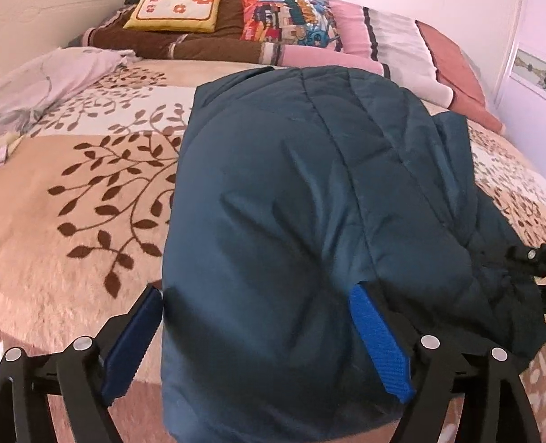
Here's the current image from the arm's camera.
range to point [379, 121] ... 17.3 cm
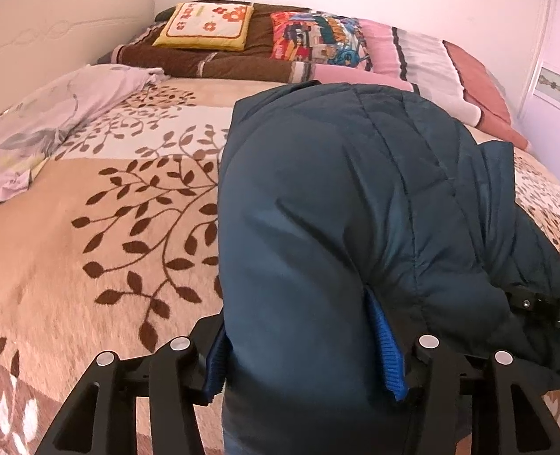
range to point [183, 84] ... 67.8 cm
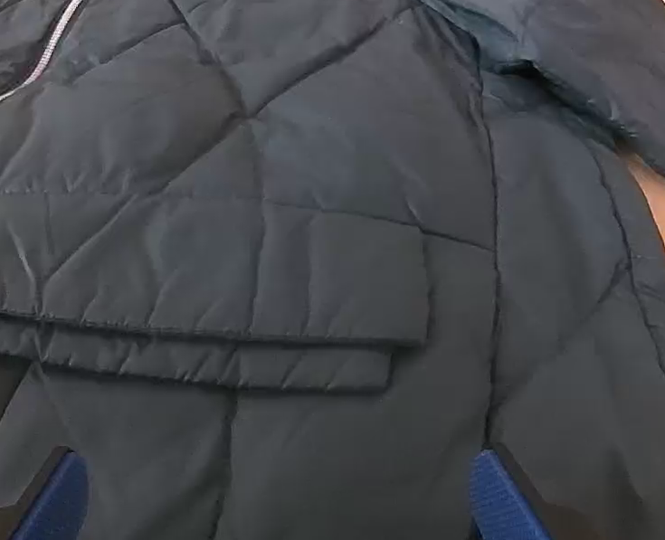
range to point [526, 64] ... 23.4 cm
